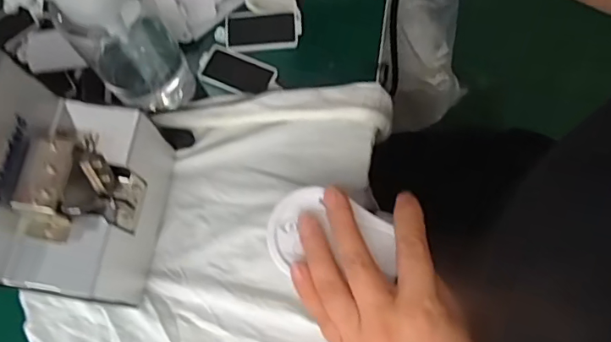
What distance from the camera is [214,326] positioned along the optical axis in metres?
0.358

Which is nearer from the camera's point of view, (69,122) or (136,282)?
(69,122)

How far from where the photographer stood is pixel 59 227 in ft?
1.001

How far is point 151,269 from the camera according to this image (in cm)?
37.7

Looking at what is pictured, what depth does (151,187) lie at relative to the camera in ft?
1.286

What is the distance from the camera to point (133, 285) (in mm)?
370

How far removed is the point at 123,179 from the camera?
1.073ft

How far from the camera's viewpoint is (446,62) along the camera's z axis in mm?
949

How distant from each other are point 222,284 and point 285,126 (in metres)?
0.132

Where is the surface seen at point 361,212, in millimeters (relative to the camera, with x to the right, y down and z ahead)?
(36, 27, 321)

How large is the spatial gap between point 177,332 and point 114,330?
4.6 cm

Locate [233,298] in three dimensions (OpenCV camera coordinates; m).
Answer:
(-0.053, 0.094, 0.362)

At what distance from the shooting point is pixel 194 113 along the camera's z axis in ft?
1.313

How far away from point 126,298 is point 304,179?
15.9 centimetres

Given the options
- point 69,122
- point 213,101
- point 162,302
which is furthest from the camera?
point 213,101

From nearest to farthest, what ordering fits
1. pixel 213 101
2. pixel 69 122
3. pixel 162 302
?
1. pixel 69 122
2. pixel 162 302
3. pixel 213 101

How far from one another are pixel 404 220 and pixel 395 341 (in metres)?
0.073

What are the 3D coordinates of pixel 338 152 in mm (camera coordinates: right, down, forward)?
(26, -14, 392)

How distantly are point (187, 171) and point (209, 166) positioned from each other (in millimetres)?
18

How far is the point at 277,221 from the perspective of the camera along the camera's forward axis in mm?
328

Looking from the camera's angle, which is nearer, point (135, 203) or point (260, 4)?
point (135, 203)

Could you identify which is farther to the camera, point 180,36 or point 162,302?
point 180,36

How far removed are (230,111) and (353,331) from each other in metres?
0.198
